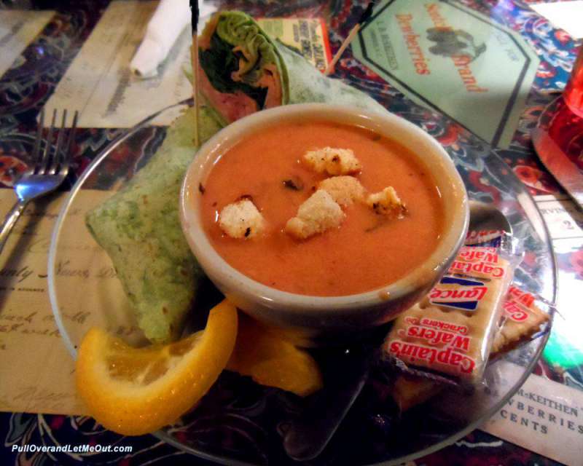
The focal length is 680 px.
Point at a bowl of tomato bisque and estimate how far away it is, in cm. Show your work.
Position in the image: (324, 217)
Endpoints: (180, 208), (466, 223)
Size in pixels = sqrt((466 - 180)**2 + (223 - 208)**2) = 286 px
Actual size ~ 11.8 cm
Distance = focal length * actual size / size in pixels = 680 * 11.8 / 286 = 28.1 cm
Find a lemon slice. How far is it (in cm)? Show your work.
Position in the image: (153, 374)
Endpoints: (84, 400), (236, 338)
Size in pixels = sqrt((236 - 84)**2 + (400 - 338)**2) = 164 px
Actual size ~ 6.3 cm
Distance = focal length * actual size / size in pixels = 680 * 6.3 / 164 = 26.1 cm
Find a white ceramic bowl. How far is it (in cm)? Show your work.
Position in the image: (326, 309)
Endpoints: (189, 243), (466, 223)
Size in pixels = sqrt((466 - 189)**2 + (243 - 223)**2) = 278 px
Actual size ~ 10.9 cm
Distance = focal length * actual size / size in pixels = 680 * 10.9 / 278 = 26.7 cm
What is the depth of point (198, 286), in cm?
30.1
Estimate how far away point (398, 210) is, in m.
0.284
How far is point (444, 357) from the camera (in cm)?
27.2
